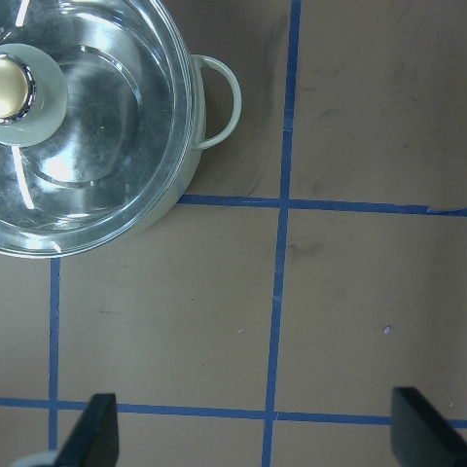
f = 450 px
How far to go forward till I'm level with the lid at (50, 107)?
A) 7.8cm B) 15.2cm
B
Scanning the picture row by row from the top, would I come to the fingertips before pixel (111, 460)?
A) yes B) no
A
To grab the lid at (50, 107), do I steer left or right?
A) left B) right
A
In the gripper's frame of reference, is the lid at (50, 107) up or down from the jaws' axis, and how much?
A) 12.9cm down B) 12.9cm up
B
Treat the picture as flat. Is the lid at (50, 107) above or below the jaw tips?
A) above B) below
A
